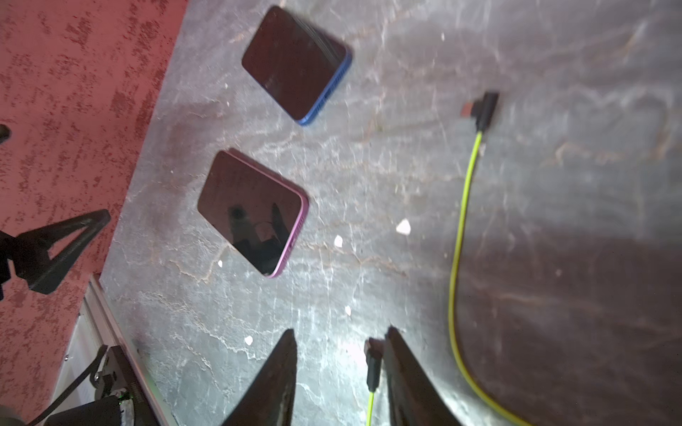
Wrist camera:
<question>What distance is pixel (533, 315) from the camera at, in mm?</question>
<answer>110</answer>
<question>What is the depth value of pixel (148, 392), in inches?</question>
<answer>11</answer>
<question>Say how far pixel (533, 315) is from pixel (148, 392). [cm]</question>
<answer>38</answer>
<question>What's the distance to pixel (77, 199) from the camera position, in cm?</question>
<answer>42</answer>
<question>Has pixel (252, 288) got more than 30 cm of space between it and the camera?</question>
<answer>No.</answer>
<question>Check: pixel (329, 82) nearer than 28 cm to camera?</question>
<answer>Yes.</answer>
